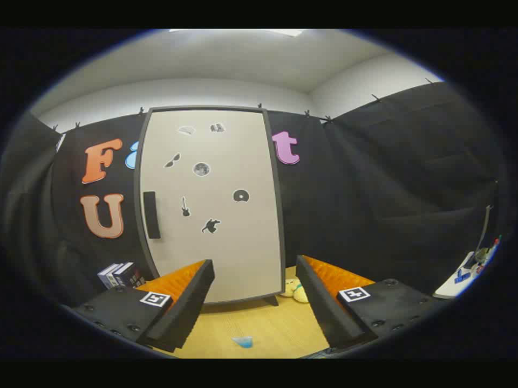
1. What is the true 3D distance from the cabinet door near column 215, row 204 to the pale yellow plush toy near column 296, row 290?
approximately 49.6cm
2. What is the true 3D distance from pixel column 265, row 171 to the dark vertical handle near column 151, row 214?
approximately 31.8cm
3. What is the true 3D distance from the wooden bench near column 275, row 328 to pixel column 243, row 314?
approximately 15.5cm
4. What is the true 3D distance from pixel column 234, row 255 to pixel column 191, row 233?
approximately 12.8cm
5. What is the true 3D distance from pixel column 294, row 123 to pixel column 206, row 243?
approximately 122.0cm
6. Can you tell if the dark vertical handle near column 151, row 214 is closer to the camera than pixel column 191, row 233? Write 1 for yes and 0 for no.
1
